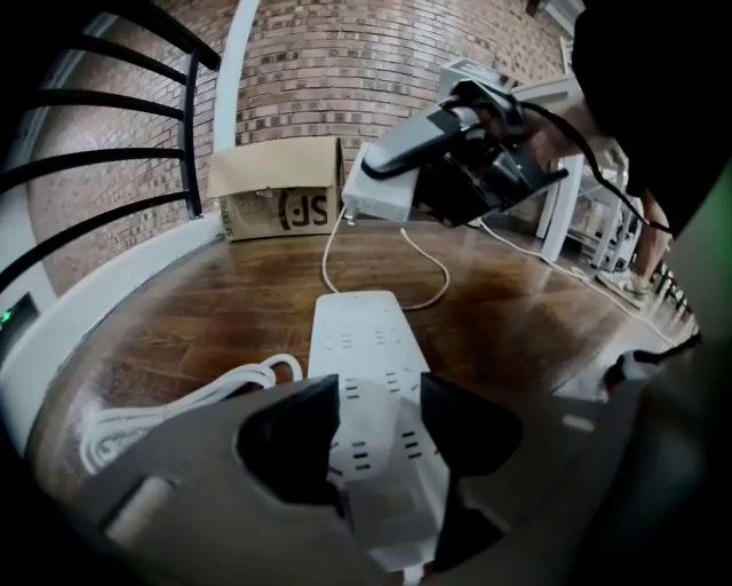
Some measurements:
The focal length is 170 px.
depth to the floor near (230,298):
7.9 in.
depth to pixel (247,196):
16.1 in.
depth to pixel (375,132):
23.2 in.
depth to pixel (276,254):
12.5 in.
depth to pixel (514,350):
6.4 in.
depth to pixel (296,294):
8.7 in.
